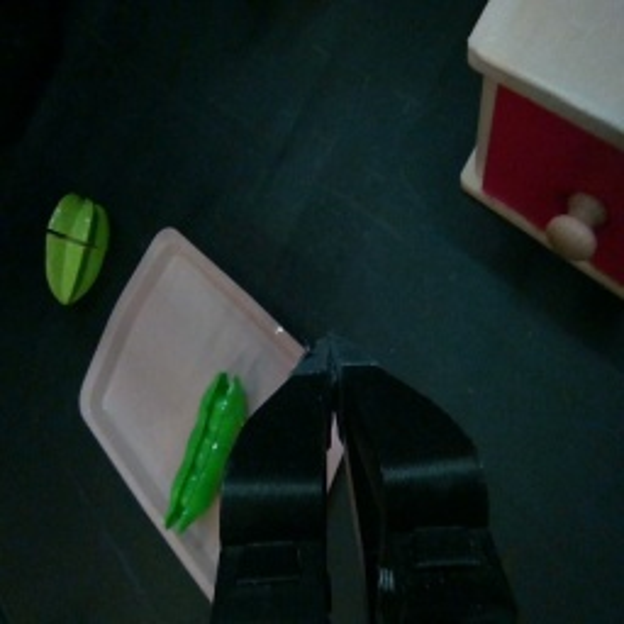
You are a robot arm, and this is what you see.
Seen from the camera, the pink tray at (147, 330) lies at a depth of 34.2 cm.
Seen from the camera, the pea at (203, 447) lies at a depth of 27.5 cm.
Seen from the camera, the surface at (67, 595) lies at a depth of 31.5 cm.
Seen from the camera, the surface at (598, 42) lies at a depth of 16.5 cm.
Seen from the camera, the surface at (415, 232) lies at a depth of 27.9 cm.
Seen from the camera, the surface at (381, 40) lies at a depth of 32.3 cm.
